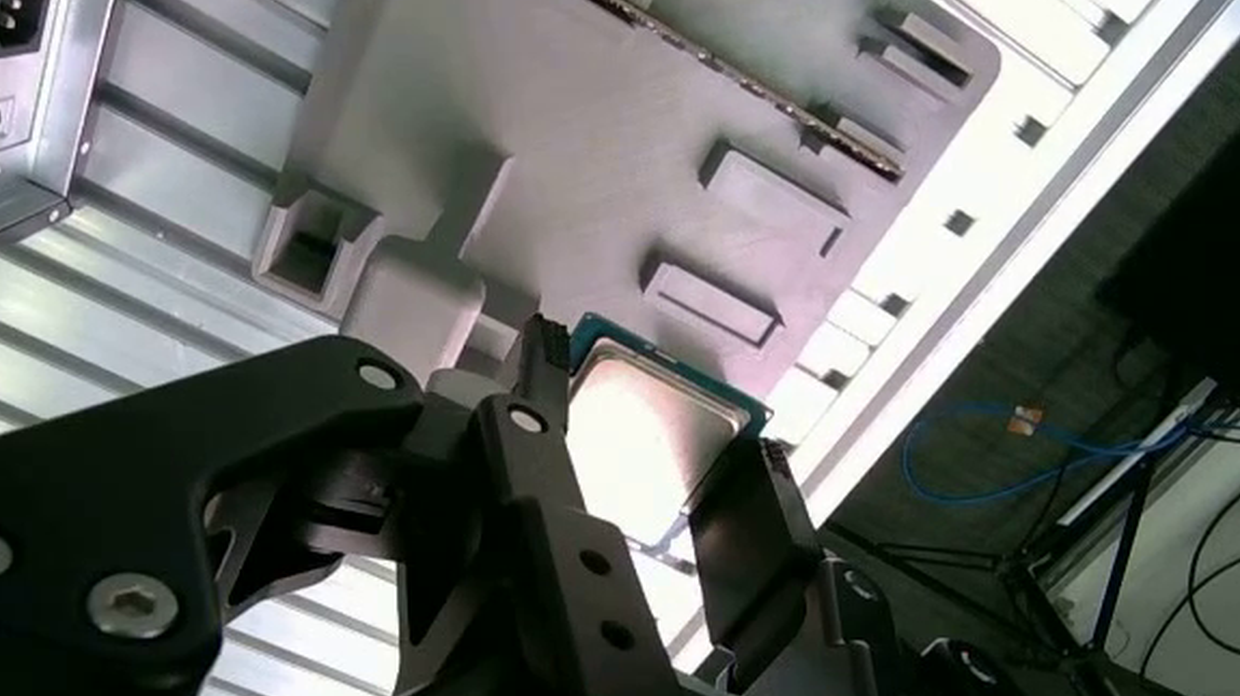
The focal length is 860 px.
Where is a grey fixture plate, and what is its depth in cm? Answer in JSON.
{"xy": [447, 61], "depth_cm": 30.3}
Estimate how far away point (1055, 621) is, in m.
1.191
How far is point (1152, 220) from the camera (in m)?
1.158
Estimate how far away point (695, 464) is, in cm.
16.1
